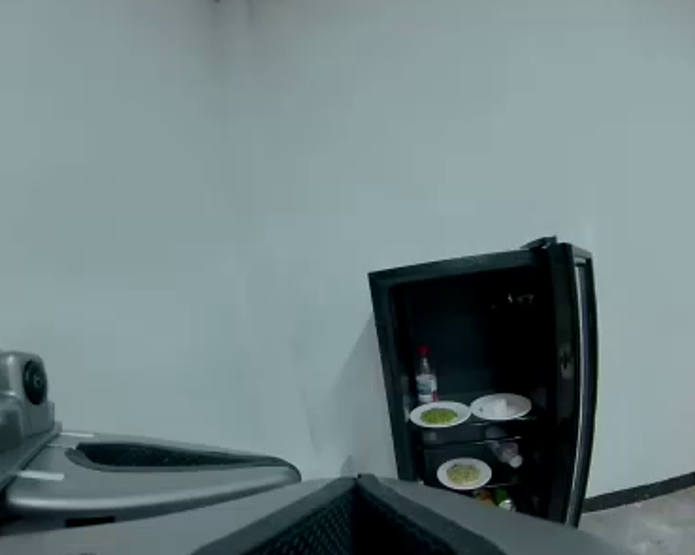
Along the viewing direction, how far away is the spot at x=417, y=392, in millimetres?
814 mm

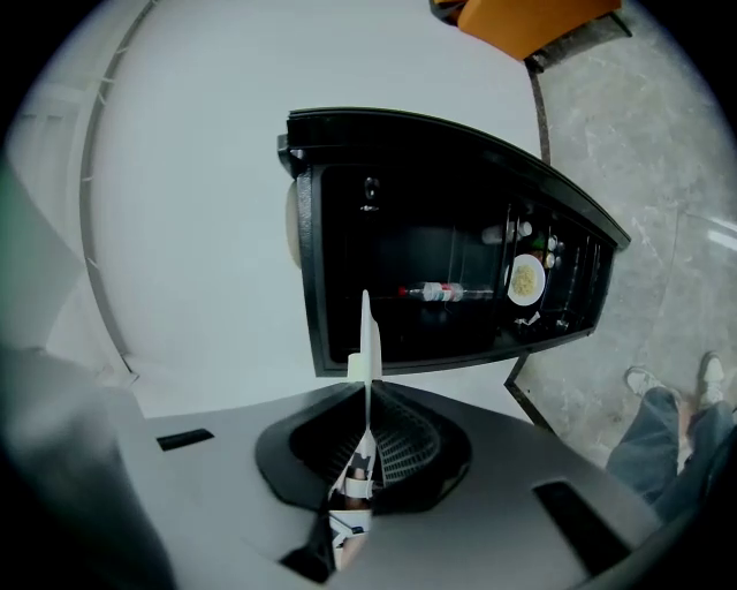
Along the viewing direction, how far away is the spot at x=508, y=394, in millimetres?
811 mm

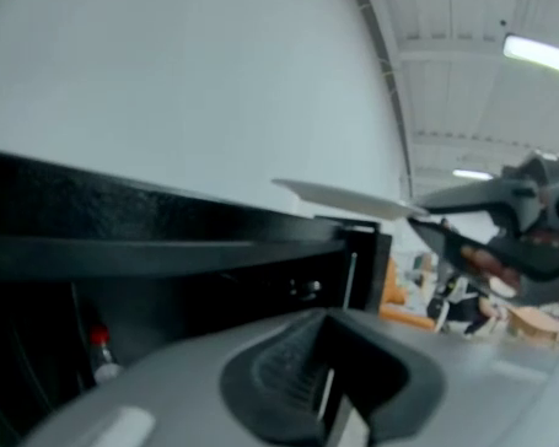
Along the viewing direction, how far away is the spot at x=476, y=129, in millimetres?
1627 mm

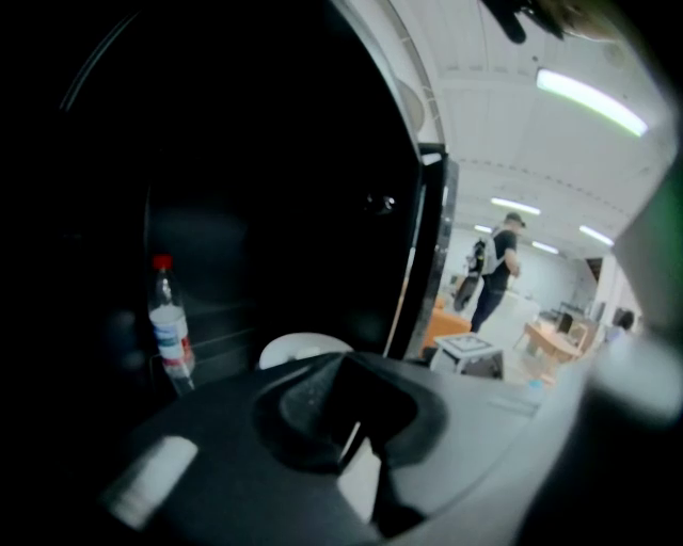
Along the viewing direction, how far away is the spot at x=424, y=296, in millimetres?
234 mm

